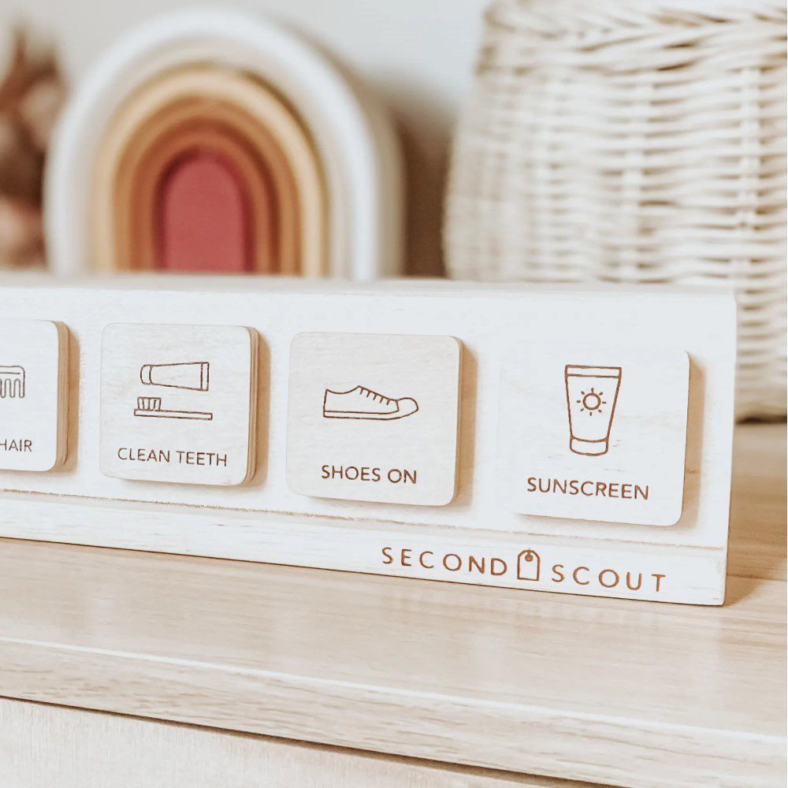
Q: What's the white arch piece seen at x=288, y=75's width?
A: roughly 5.0 inches
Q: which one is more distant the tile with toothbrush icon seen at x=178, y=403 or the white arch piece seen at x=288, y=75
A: The white arch piece, by depth.
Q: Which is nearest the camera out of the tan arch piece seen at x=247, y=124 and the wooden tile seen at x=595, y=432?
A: The closer one is the wooden tile.
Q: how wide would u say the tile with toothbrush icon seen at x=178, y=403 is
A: I'd estimate 1.6 inches.
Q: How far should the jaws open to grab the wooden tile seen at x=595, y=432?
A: Somewhere near 1.6 inches.
